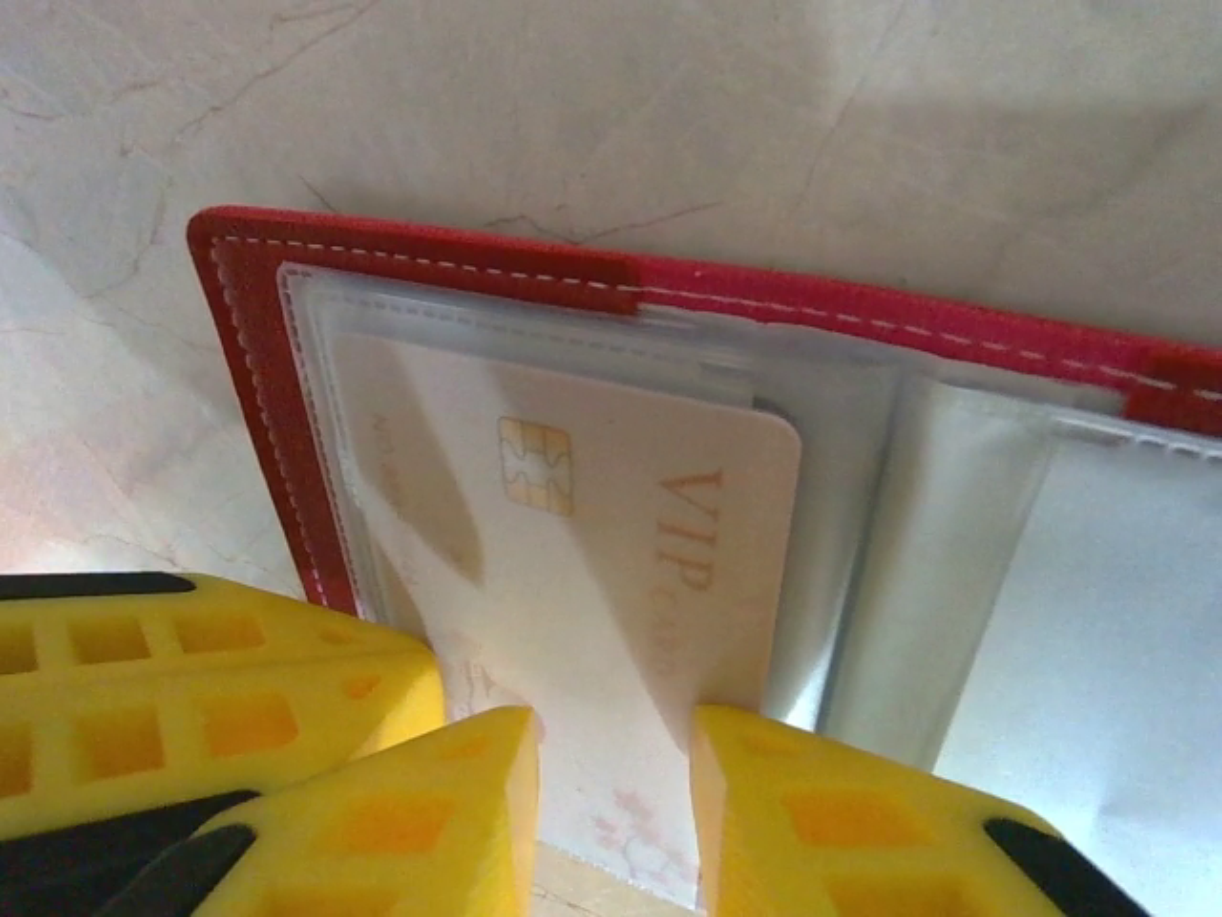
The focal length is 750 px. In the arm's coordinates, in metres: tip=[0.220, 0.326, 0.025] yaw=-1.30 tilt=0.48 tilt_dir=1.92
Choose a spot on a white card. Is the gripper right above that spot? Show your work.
White card: at (579, 533)
Going straight down, the gripper lands at: (633, 714)
Gap right in the picture ~ -0.006 m
Gap up in the picture ~ 0.027 m
Picture right, in the arm's axes = (cos(yaw), sin(yaw)) = (cos(-1.30), sin(-1.30)) = (0.267, -0.964)
Picture up, in the arm's axes = (-sin(yaw), cos(yaw)) = (0.964, 0.267)
Move = gap right * picture right + gap up * picture up = -0.006 * (0.267, -0.964) + 0.027 * (0.964, 0.267) = (0.024, 0.013) m
New position = tip + move = (0.220, 0.326) + (0.024, 0.013) = (0.244, 0.339) m
Distance to move = sqrt(0.024**2 + 0.013**2) = 0.027 m
Lined up (within 0.02 m)? 0.027 >= 0.02, so no
